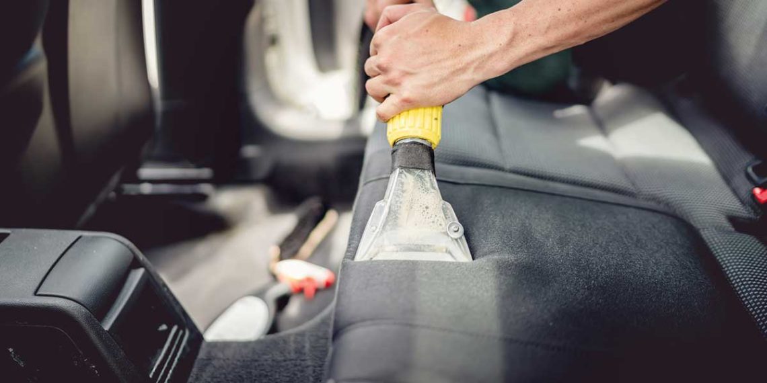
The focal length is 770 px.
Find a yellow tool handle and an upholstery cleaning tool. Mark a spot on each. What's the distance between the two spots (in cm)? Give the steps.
Yellow tool handle: pixel (416, 125), depth ≈ 76.6 cm
Upholstery cleaning tool: pixel (414, 198), depth ≈ 74.1 cm
Difference in the image plane ≈ 7.2 cm
Depth difference = 76.6 − 74.1 = 2.5 cm
Distance = √(difference in the image plane² + depth difference²) = √(7.2² + 2.5²) = 7.6 cm
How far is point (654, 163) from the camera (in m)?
0.960
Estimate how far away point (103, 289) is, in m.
0.763
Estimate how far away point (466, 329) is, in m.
0.636
